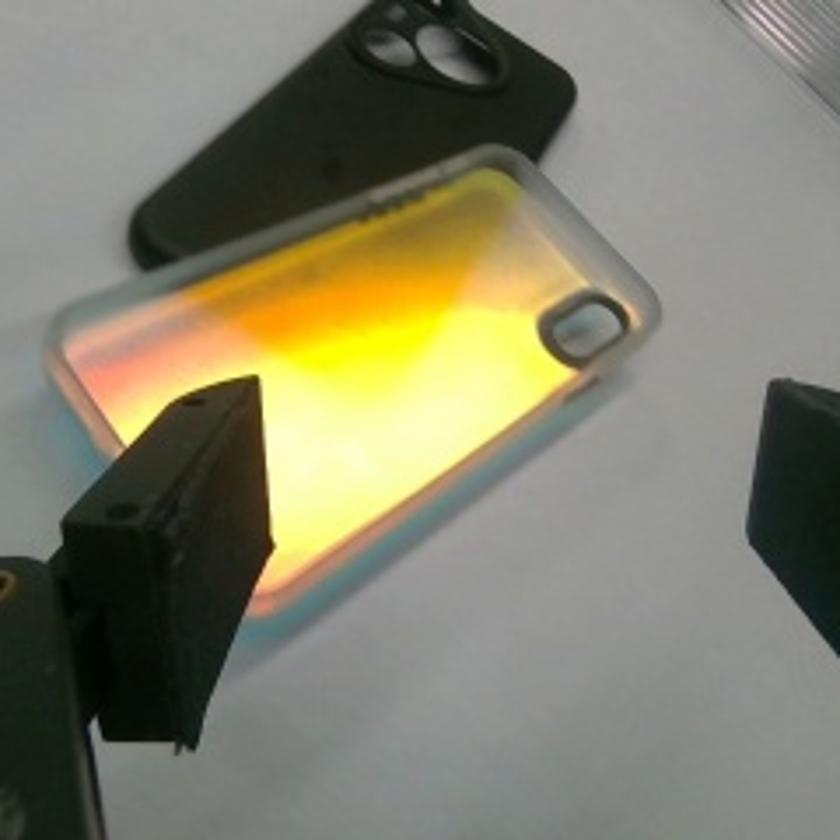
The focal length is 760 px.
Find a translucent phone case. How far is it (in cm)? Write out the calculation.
Pixel: (432, 306)
Edges: (277, 229), (454, 481)
Size in the image = √((454 − 277)² + (481 − 229)²) = 308 px
True size ≈ 7.8 cm
Distance from the camera = focal length × true size / size in the image = 760 × 7.8 / 308 = 19.2 cm
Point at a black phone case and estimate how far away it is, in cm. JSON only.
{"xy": [365, 113], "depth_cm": 22.4}
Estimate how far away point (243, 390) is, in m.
0.10
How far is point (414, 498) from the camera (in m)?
0.18
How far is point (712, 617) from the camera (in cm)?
19.5
